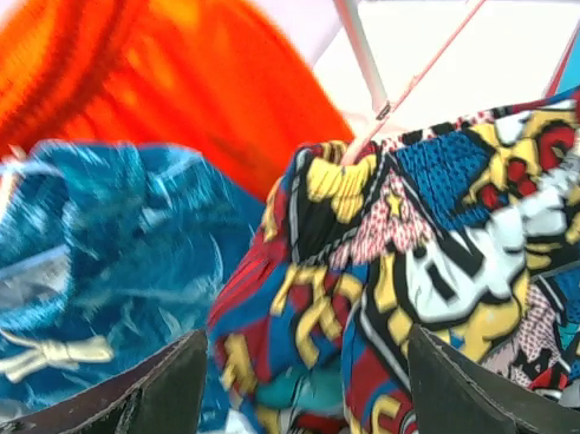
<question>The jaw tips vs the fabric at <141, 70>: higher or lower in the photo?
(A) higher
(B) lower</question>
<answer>(B)</answer>
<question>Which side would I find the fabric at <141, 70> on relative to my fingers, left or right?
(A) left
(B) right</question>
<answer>(A)</answer>
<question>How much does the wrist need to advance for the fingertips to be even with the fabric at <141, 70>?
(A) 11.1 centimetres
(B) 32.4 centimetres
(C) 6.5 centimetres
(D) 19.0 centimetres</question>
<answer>(D)</answer>
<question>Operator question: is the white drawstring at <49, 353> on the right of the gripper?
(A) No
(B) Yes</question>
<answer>(A)</answer>
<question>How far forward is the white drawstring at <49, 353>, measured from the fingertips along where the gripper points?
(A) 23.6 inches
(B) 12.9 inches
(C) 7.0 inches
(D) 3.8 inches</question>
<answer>(D)</answer>
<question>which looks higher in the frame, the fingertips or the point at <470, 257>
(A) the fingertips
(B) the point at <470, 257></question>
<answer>(B)</answer>
